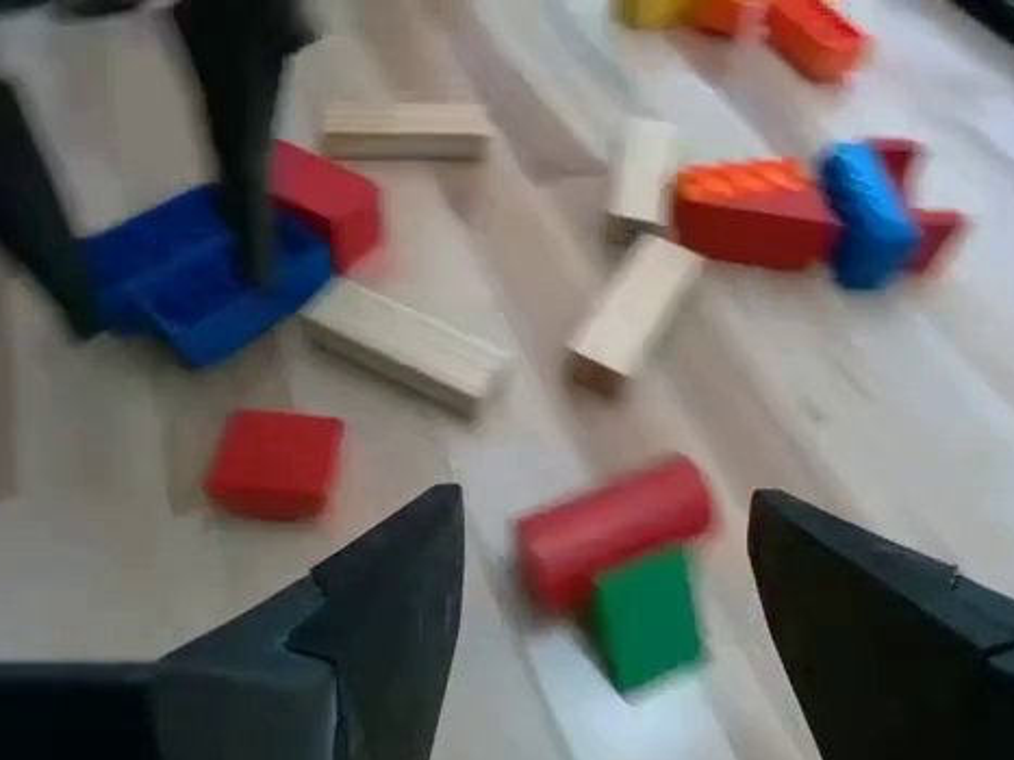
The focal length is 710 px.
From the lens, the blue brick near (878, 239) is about 0.294m away.
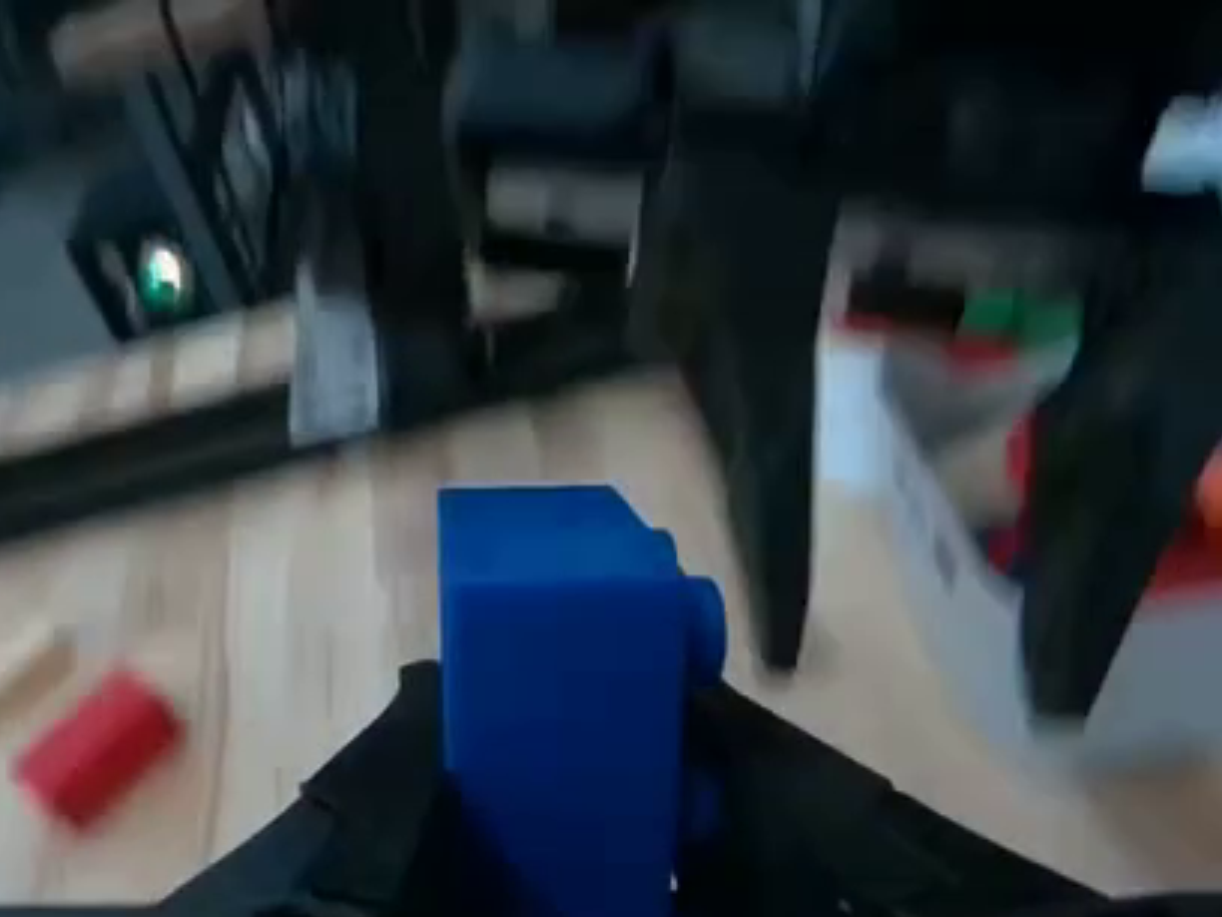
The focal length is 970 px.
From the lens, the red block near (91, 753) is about 0.376m away.
